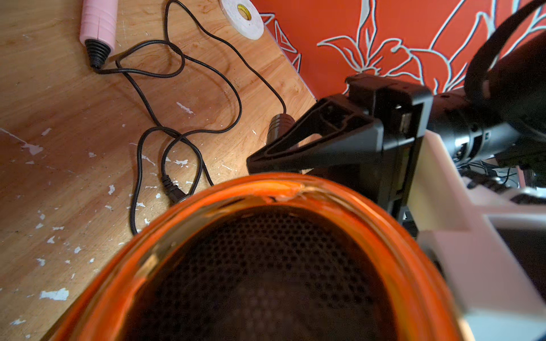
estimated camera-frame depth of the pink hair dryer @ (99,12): 24.8 cm
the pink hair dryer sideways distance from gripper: 23.0 cm left
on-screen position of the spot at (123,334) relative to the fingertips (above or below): below
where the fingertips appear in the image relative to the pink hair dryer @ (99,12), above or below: below
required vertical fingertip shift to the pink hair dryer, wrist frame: 14.2 cm up
